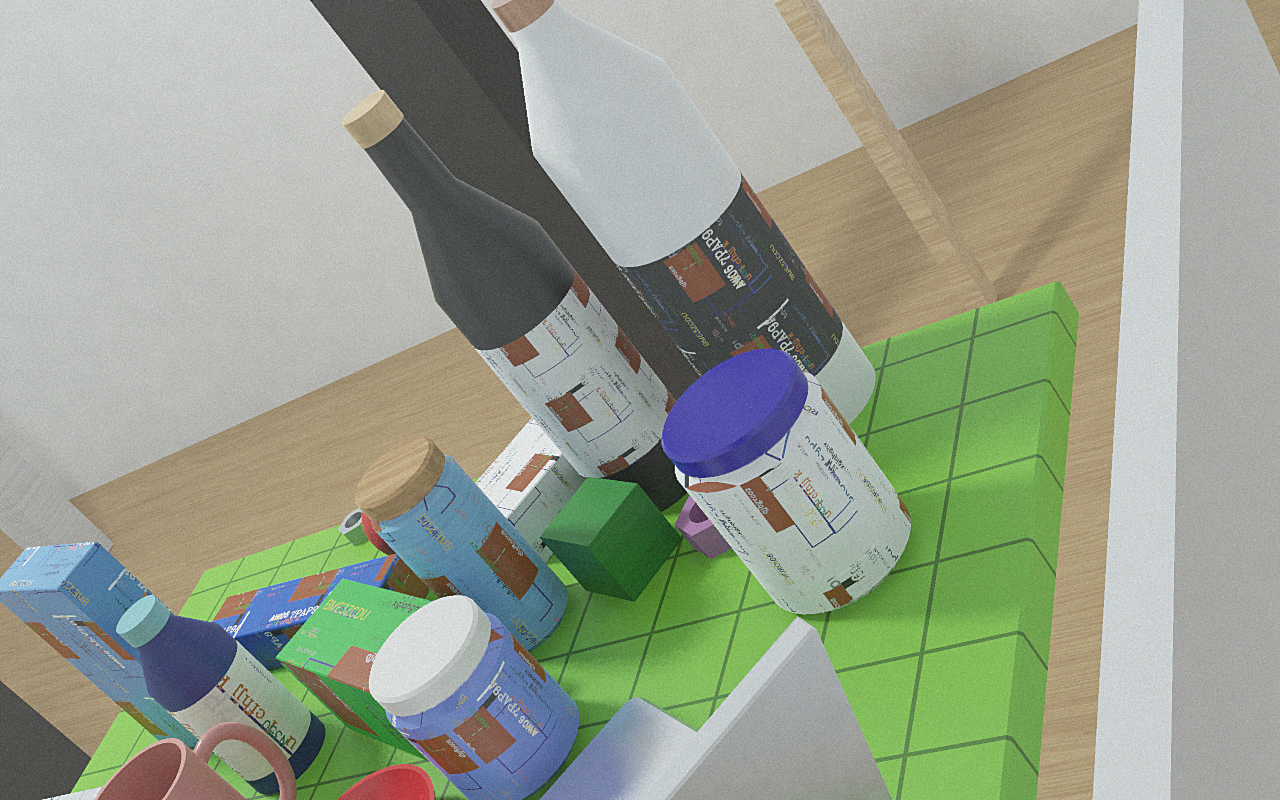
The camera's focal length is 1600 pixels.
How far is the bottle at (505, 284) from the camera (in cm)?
96.1
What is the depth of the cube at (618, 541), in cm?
96.3
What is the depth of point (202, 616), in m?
1.268
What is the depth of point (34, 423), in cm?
454.1
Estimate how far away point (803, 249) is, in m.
3.205
